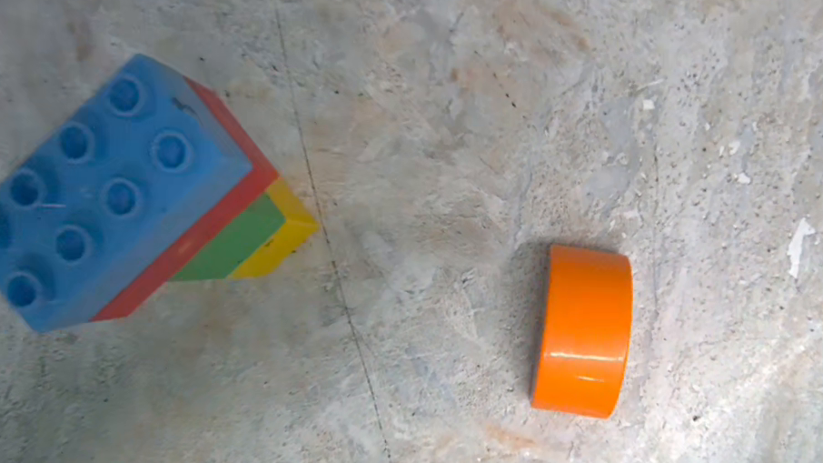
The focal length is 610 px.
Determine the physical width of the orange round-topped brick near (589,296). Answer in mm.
32 millimetres.
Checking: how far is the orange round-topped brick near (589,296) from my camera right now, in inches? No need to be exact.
9 inches.
